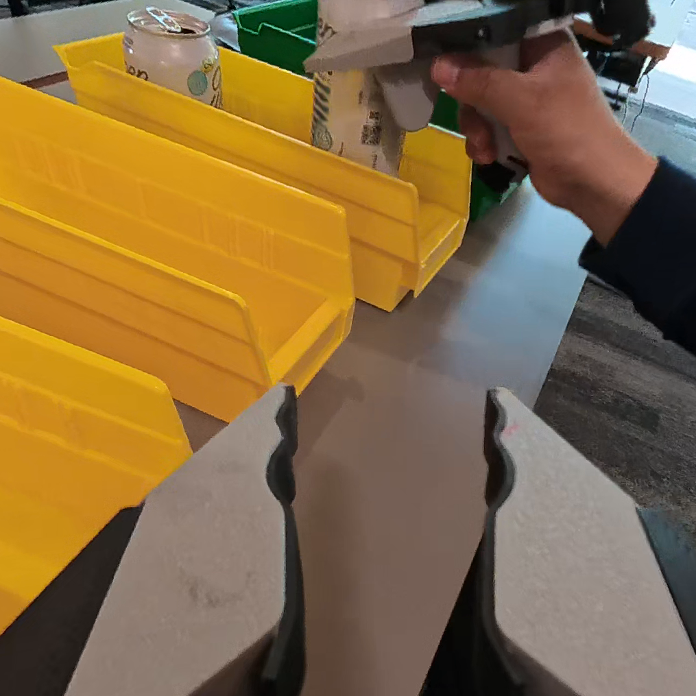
closest to lens, the surface at (687, 555) or the surface at (370, 119): The surface at (687, 555)
d(the surface at (289, 64), the surface at (239, 586)): 22.7 inches
depth excess of the surface at (289, 64) over the surface at (239, 586): 19.6 inches
